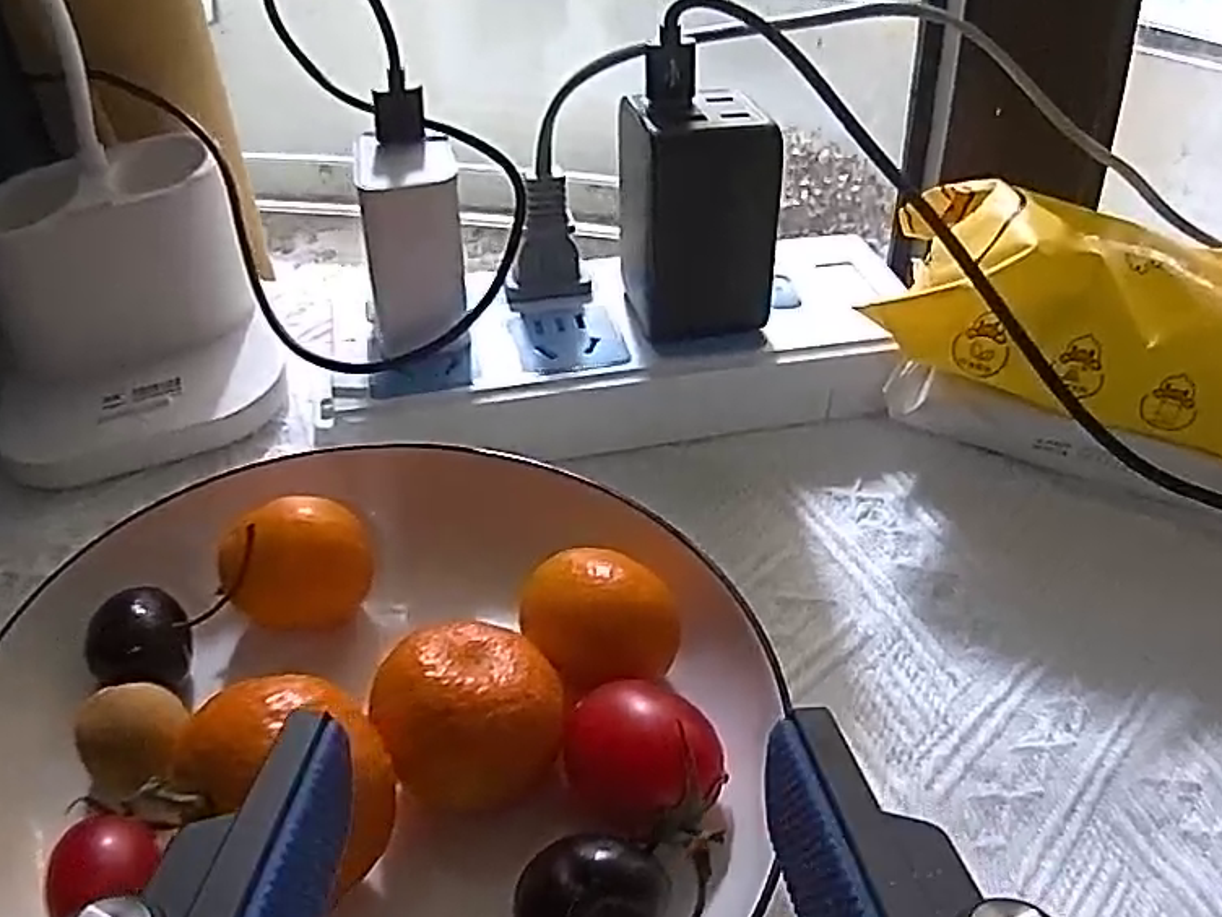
For my lab report, what is the width of the red tomato seen at 639,751? -> 28 millimeters
Say how far the white plate seen at 468,524 is from the red tomato seen at 639,751. -> 85 millimeters
